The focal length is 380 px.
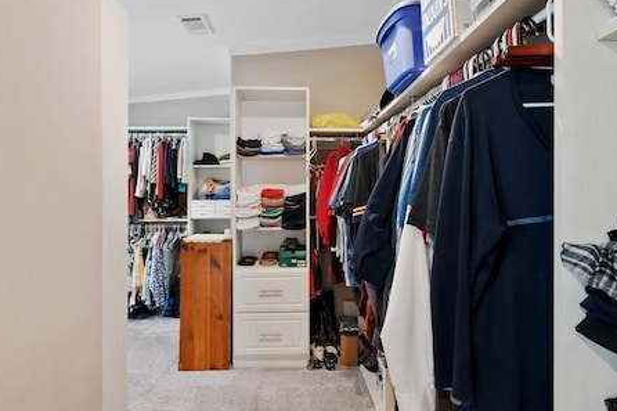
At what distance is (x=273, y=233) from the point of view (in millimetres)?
3309

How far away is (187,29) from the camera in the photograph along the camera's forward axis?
9.46ft

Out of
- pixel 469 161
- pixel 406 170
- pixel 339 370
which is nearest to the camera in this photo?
pixel 469 161

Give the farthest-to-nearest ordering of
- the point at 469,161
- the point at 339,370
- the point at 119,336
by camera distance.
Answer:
the point at 339,370 > the point at 119,336 > the point at 469,161

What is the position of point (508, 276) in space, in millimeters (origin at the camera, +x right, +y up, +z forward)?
(450, -158, 855)

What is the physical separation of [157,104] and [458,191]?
14.6 ft

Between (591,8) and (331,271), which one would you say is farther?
(331,271)

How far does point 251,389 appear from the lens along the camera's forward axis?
2551mm

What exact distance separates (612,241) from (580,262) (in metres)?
0.09

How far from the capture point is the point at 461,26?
115 centimetres

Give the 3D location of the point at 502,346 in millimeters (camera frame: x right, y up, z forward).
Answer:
(430, -312, 845)

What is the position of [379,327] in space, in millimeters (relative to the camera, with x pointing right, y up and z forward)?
(296, -504, 1588)

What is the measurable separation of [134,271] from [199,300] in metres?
1.55

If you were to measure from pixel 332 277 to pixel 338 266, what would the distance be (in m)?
0.17

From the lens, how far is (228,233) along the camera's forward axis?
3.16 metres

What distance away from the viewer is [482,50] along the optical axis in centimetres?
119

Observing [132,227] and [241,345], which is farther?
[132,227]

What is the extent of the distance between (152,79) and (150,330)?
8.31 feet

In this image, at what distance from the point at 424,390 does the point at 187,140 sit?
356 cm

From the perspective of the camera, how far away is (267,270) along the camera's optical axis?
9.44ft

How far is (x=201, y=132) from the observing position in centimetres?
416

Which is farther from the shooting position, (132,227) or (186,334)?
(132,227)

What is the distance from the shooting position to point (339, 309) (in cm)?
333
